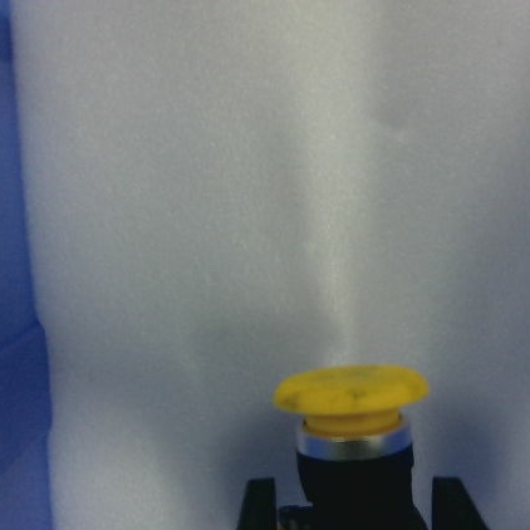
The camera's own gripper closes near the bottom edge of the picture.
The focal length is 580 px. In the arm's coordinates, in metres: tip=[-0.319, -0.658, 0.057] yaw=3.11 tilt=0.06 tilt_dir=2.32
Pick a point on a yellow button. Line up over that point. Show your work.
Yellow button: at (342, 401)
Where the gripper would land: (353, 511)
Offset right in the picture: about -0.003 m
Offset up in the picture: about 0.033 m
Picture right, in the arm's axes = (cos(yaw), sin(yaw)) = (cos(3.11), sin(3.11)) = (-1.000, 0.032)
Picture up, in the arm's axes = (-sin(yaw), cos(yaw)) = (-0.032, -1.000)
Move = offset right * picture right + offset up * picture up = -0.003 * (-1.000, 0.032) + 0.033 * (-0.032, -1.000) = (0.002, -0.033) m
Goal = tip + move = (-0.319, -0.658) + (0.002, -0.033) = (-0.317, -0.691) m
Distance to move = sqrt(0.002^2 + (-0.033)^2) = 0.033 m
Already lined up (within 0.02 m)? 0.033 >= 0.02, so no
